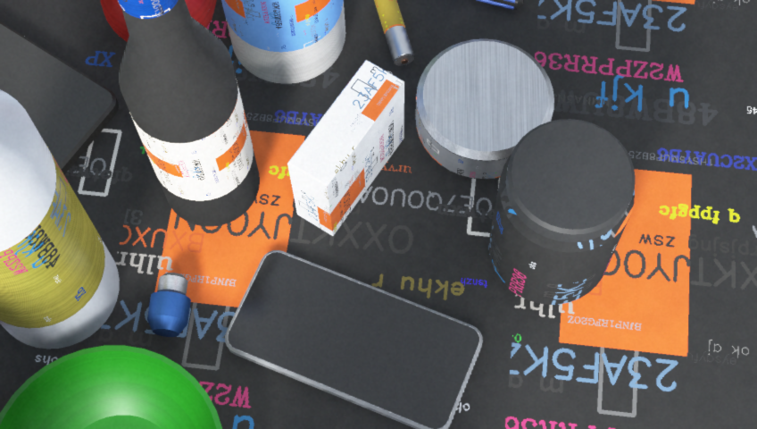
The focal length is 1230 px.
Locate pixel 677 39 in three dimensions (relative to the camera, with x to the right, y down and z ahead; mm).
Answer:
(197, -115, 806)

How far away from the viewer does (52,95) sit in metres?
0.783

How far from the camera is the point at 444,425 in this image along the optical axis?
69.9 centimetres

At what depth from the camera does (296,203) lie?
0.743 meters

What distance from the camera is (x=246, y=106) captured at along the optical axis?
0.791 metres

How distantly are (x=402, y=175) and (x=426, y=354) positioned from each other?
0.120 meters

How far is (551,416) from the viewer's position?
0.709 metres

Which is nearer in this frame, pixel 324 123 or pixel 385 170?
pixel 324 123

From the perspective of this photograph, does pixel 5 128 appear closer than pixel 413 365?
Yes

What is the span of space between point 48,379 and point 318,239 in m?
0.180

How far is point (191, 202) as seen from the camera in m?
0.726

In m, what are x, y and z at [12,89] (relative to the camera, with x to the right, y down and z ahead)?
(-0.234, -0.080, 0.785)

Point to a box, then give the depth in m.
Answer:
(348, 147), 0.695 m

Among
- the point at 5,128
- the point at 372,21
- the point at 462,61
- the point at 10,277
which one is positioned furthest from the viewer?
the point at 372,21

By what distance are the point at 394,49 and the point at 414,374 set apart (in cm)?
21.6

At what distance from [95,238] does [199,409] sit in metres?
0.112

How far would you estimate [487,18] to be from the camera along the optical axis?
2.673 ft

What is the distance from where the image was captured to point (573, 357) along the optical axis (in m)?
0.722

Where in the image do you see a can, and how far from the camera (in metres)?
(480, 105), 0.749 metres
